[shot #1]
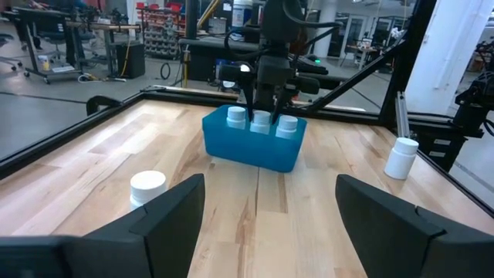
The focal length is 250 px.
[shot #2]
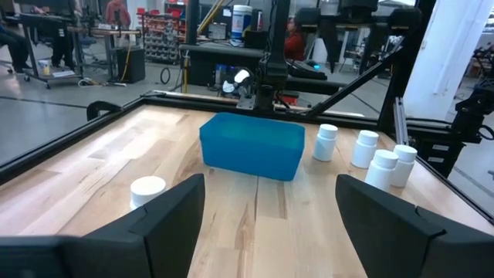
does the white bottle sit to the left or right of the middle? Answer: Right
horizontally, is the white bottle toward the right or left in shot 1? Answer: Right
